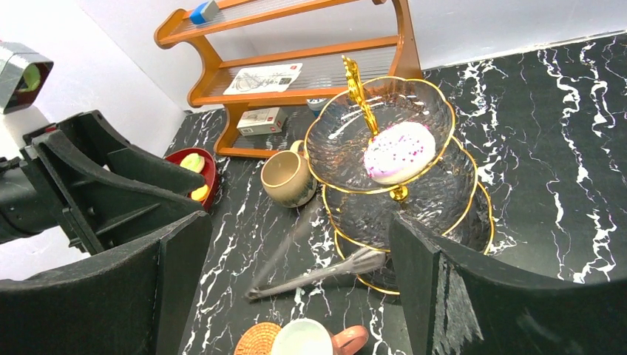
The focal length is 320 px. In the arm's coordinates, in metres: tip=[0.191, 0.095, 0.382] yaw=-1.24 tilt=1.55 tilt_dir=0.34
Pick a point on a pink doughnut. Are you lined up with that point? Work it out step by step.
Pink doughnut: at (399, 153)
Where the gripper would land, going straight down: (425, 354)
Offset right in the picture ≈ 0.044 m, ignoring height (the point only appears left of the landing spot because of the viewpoint)
Offset up in the picture ≈ 0.117 m
Picture right, in the arm's axes = (cos(yaw), sin(yaw)) = (cos(-1.24), sin(-1.24)) = (0.325, -0.946)
Picture up, in the arm's axes = (-sin(yaw), cos(yaw)) = (0.946, 0.325)
Move = offset right × picture right + offset up × picture up = 0.044 × (0.325, -0.946) + 0.117 × (0.946, 0.325) = (0.125, -0.004) m
Goal = tip + move = (0.191, 0.095) + (0.125, -0.004) = (0.316, 0.091) m
Length of the move = √(0.125² + (-0.004)²) = 0.125 m
Lined up (within 0.02 m)? 0.125 ≥ 0.02, so no
